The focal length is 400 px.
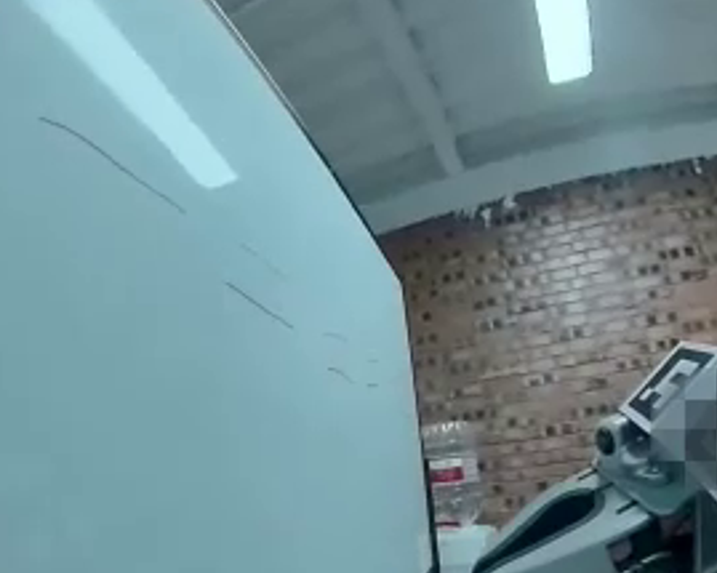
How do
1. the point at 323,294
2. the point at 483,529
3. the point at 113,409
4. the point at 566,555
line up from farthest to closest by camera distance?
the point at 483,529
the point at 323,294
the point at 113,409
the point at 566,555

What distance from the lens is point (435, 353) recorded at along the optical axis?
1956mm

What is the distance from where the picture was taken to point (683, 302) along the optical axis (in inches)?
60.56

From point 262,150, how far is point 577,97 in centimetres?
210.3

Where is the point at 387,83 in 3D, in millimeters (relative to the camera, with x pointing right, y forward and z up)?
(133, 1998, 993)

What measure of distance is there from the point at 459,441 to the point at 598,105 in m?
1.97

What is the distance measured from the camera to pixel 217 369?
346 millimetres

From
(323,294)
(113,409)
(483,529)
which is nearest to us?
(113,409)

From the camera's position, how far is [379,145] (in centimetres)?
234.9

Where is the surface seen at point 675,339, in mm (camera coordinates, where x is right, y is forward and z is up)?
(1385, 1495, -143)

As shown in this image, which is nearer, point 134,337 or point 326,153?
point 134,337

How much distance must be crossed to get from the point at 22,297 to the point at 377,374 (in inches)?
26.99

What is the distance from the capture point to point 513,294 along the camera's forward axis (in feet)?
6.23

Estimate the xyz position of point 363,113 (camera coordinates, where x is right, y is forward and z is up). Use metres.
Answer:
(0.023, 2.146, 0.900)

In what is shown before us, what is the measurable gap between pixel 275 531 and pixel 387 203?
2227 mm

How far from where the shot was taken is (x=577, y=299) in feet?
5.76

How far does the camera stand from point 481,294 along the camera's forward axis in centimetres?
197.1

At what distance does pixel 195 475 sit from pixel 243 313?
0.588 feet

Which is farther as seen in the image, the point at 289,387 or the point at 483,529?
the point at 483,529

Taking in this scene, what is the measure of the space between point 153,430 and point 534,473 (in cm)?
171.8

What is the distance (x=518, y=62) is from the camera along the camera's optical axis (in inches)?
73.96

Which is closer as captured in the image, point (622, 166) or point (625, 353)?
point (625, 353)

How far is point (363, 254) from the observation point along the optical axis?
0.94 metres
